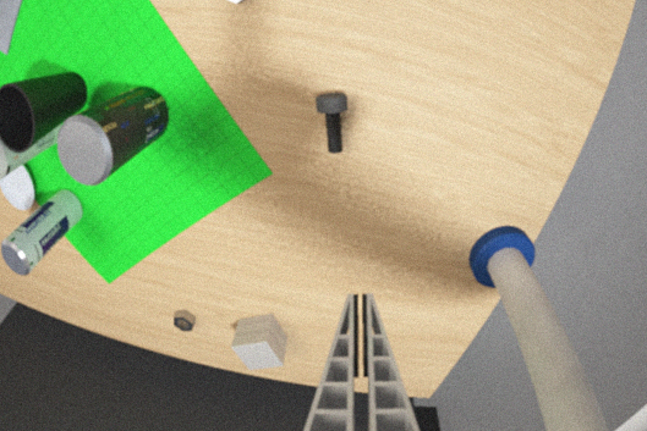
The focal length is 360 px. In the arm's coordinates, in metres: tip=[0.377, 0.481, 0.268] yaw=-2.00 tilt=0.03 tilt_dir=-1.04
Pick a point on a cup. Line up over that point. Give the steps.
Cup: pixel (44, 104)
Spot straight below the gripper: (353, 130)
Error right in the image ≈ -0.302 m
Error up in the image ≈ 0.090 m
Image right, in the arm's axes = (cos(yaw), sin(yaw)) = (cos(-2.00), sin(-2.00)) = (-0.416, -0.909)
Image up, in the arm's axes = (-sin(yaw), cos(yaw)) = (0.909, -0.416)
Move = error right * image right + error up * image up = -0.302 * (-0.416, -0.909) + 0.090 * (0.909, -0.416) = (0.207, 0.237) m
New position = tip + move = (0.377, 0.481) + (0.207, 0.237) = (0.584, 0.718) m
Length of the move = sqrt(0.207^2 + 0.237^2) = 0.315 m
Lined up to begin with (within 0.02 m)? 0.315 >= 0.02, so no
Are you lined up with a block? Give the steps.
Block: pixel (259, 342)
Spot straight below the gripper: (353, 130)
Error right in the image ≈ -0.134 m
Error up in the image ≈ -0.264 m
Image right, in the arm's axes = (cos(yaw), sin(yaw)) = (cos(-2.00), sin(-2.00)) = (-0.416, -0.909)
Image up, in the arm's axes = (-sin(yaw), cos(yaw)) = (0.909, -0.416)
Move = error right * image right + error up * image up = -0.134 * (-0.416, -0.909) + (-0.264) * (0.909, -0.416) = (-0.184, 0.232) m
New position = tip + move = (0.377, 0.481) + (-0.184, 0.232) = (0.193, 0.713) m
Length of the move = sqrt((-0.184)^2 + 0.232^2) = 0.296 m
Lined up (within 0.02 m)? 0.296 >= 0.02, so no
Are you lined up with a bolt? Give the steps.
Bolt: pixel (333, 110)
Spot straight below the gripper: (353, 130)
Error right in the image ≈ -0.019 m
Error up in the image ≈ 0.030 m
Image right, in the arm's axes = (cos(yaw), sin(yaw)) = (cos(-2.00), sin(-2.00)) = (-0.416, -0.909)
Image up, in the arm's axes = (-sin(yaw), cos(yaw)) = (0.909, -0.416)
Move = error right * image right + error up * image up = -0.019 * (-0.416, -0.909) + 0.030 * (0.909, -0.416) = (0.035, 0.005) m
New position = tip + move = (0.377, 0.481) + (0.035, 0.005) = (0.412, 0.486) m
Length of the move = sqrt(0.035^2 + 0.005^2) = 0.035 m
Lined up (within 0.02 m)? 0.035 >= 0.02, so no
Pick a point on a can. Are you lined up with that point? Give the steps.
Can: pixel (111, 134)
Spot straight below the gripper: (353, 130)
Error right in the image ≈ -0.200 m
Error up in the image ≈ 0.049 m
Image right, in the arm's axes = (cos(yaw), sin(yaw)) = (cos(-2.00), sin(-2.00)) = (-0.416, -0.909)
Image up, in the arm's axes = (-sin(yaw), cos(yaw)) = (0.909, -0.416)
Move = error right * image right + error up * image up = -0.200 * (-0.416, -0.909) + 0.049 * (0.909, -0.416) = (0.128, 0.161) m
New position = tip + move = (0.377, 0.481) + (0.128, 0.161) = (0.505, 0.642) m
Length of the move = sqrt(0.128^2 + 0.161^2) = 0.206 m
Lined up (within 0.02 m)? 0.206 >= 0.02, so no
